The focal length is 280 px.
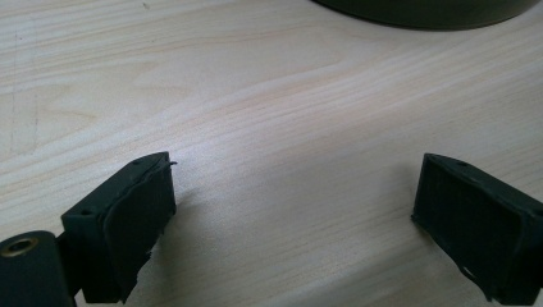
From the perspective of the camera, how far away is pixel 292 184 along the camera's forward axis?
0.11 metres

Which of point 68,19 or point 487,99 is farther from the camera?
point 68,19

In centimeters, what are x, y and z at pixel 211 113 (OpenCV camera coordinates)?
(-2.6, -1.8, 12.2)

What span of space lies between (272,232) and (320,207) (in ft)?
0.07

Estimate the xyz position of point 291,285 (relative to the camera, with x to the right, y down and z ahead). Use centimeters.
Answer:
(0.6, 4.3, 9.1)

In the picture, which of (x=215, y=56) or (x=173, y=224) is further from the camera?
(x=215, y=56)

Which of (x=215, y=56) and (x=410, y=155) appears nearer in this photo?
(x=410, y=155)

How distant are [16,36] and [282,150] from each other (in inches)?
5.99

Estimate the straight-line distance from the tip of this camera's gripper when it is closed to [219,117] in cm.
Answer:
4.1

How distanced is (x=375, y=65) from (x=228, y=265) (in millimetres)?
112

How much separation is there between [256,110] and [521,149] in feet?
0.37

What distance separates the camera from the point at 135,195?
69 mm

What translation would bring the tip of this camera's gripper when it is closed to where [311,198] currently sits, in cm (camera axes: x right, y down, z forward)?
(0.6, 1.0, -0.9)

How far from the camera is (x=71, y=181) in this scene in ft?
0.35

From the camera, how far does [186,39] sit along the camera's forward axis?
0.14 metres

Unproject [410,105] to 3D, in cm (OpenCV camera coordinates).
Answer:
(6.2, -2.2, 12.5)

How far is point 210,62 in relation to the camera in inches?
5.36

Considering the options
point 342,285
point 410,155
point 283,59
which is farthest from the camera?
point 283,59

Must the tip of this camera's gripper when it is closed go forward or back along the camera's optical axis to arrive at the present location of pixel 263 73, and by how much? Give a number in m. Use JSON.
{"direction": "forward", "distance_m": 0.019}

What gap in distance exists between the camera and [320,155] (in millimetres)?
113

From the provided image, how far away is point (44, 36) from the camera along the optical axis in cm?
14.4

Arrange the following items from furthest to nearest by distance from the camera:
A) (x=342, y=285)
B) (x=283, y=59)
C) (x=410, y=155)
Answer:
(x=283, y=59) > (x=410, y=155) > (x=342, y=285)

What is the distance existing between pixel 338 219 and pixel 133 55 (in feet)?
0.41

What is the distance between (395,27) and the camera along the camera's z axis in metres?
0.15

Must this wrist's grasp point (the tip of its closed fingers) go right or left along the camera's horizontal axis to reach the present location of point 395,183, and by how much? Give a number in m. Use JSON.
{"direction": "right", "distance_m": 0.038}

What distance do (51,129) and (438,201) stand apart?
14.9 centimetres

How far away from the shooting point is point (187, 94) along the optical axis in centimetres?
12.7
